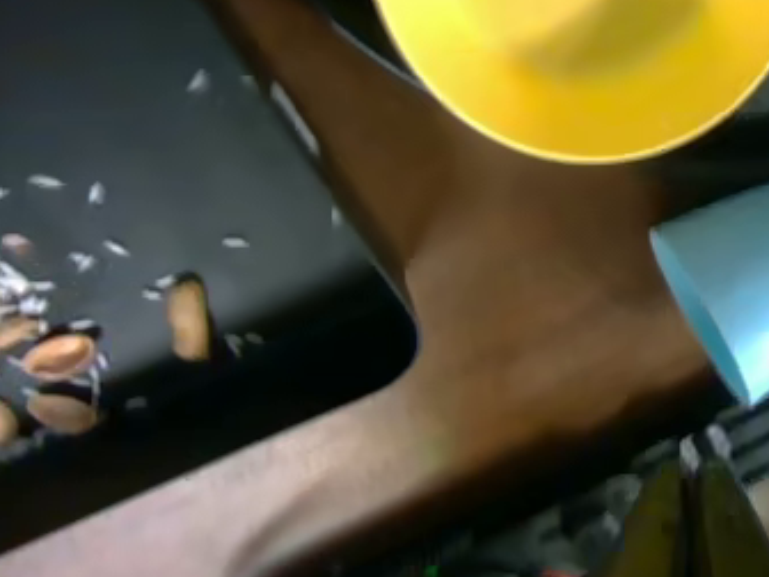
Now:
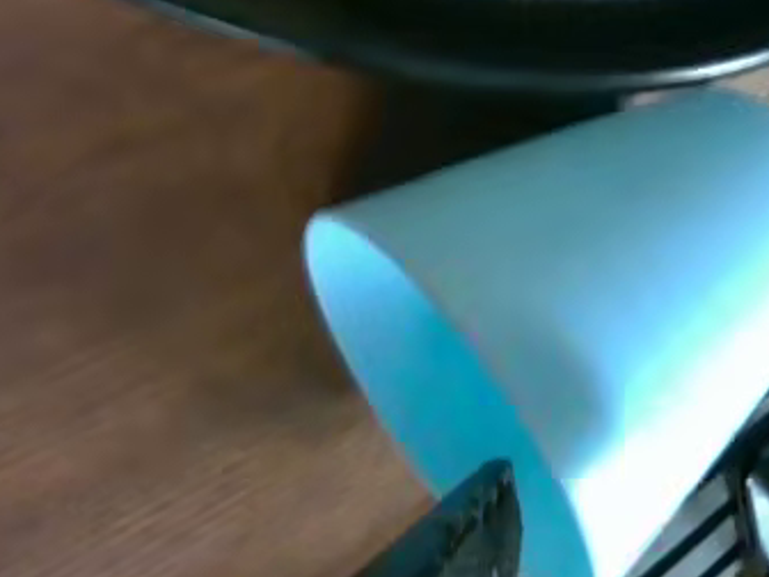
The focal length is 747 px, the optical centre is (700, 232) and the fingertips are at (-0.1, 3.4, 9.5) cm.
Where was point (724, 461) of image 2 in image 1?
out of view
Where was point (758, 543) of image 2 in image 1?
out of view
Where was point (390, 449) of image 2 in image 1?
[684, 320]
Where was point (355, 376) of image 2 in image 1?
[669, 286]
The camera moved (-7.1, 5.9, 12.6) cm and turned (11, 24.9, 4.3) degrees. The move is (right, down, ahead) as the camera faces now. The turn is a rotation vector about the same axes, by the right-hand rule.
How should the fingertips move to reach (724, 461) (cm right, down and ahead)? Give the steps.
Match in image 1: out of view, so can't triangulate
Depth ≈ 21.2 cm
Right of the camera = (x − centre x) × depth ÷ focal length = (724 − 700) × 21.2 ÷ 747 = 0.7 cm
Down from the camera = (y − centre y) × depth ÷ focal length = (461 − 232) × 21.2 ÷ 747 = 6.5 cm
From the fingertips = (right, down, depth) − fingertips = (0.7, 6.5, 21.2) − (-0.1, 3.4, 9.5) = (0.8, 3.1, 11.7) cm
Between the fingers? no
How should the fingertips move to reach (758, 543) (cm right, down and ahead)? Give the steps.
Match in image 1: out of view, so can't triangulate
Depth ≈ 22.7 cm
Right of the camera = (x − centre x) × depth ÷ focal length = (758 − 700) × 22.7 ÷ 747 = 1.8 cm
Down from the camera = (y − centre y) × depth ÷ focal length = (543 − 232) × 22.7 ÷ 747 = 9.5 cm
From the fingertips = (right, down, depth) − fingertips = (1.8, 9.5, 22.7) − (-0.1, 3.4, 9.5) = (1.9, 6.1, 13.2) cm
Between the fingers? no
